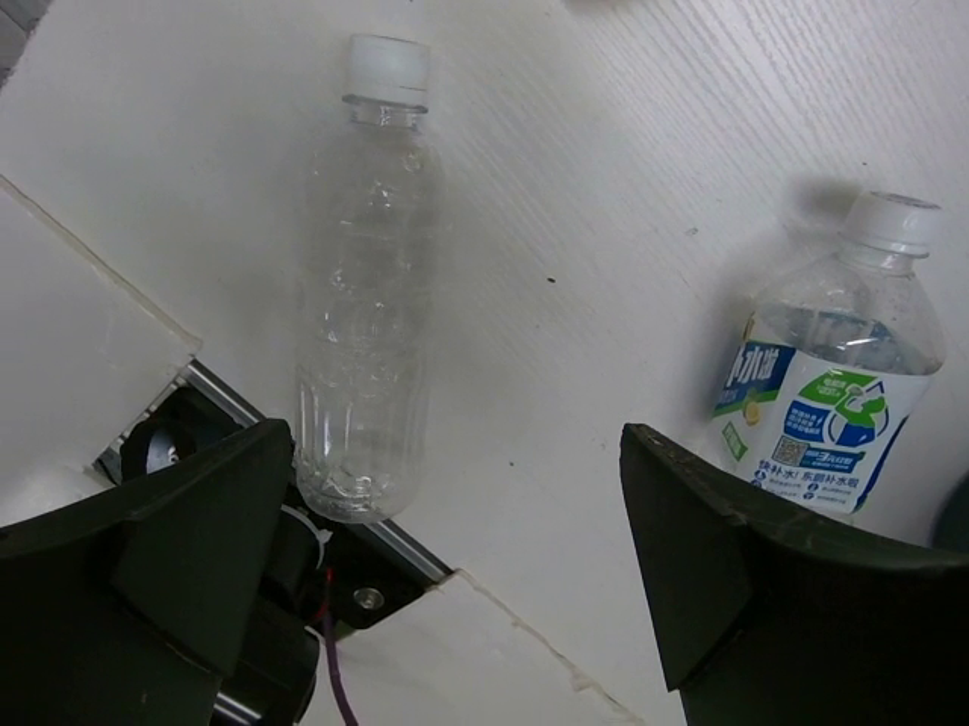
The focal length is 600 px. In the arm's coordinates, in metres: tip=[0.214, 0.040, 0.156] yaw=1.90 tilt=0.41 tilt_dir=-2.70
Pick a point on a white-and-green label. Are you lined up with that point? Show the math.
White-and-green label: at (827, 400)
Going straight down, the gripper lands at: (480, 259)
Error right in the image ~ 0.141 m
Error up in the image ~ -0.035 m
Image right, in the arm's axes = (cos(yaw), sin(yaw)) = (cos(1.90), sin(1.90)) = (-0.323, 0.946)
Image up, in the arm's axes = (-sin(yaw), cos(yaw)) = (-0.946, -0.323)
Move = error right * image right + error up * image up = 0.141 * (-0.323, 0.946) + (-0.035) * (-0.946, -0.323) = (-0.012, 0.145) m
Goal = tip + move = (0.214, 0.040) + (-0.012, 0.145) = (0.202, 0.185) m
Length of the move = sqrt((-0.012)**2 + 0.145**2) = 0.145 m
Lined up (within 0.02 m)? 0.145 >= 0.02, so no
